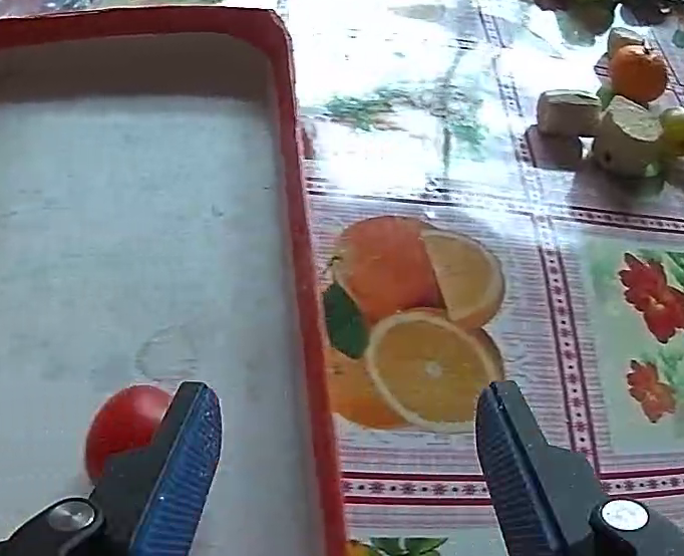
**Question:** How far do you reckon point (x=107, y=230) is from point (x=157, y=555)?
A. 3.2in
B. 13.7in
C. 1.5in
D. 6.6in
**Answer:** D.

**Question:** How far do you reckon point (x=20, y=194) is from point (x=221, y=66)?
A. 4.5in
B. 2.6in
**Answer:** A.

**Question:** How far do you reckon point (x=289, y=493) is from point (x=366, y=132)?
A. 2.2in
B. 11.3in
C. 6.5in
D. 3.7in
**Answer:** C.

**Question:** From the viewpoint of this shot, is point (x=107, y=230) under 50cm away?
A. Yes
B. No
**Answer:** A.

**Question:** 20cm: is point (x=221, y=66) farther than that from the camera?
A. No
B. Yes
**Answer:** B.

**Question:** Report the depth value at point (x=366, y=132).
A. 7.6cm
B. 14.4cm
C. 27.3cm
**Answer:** C.

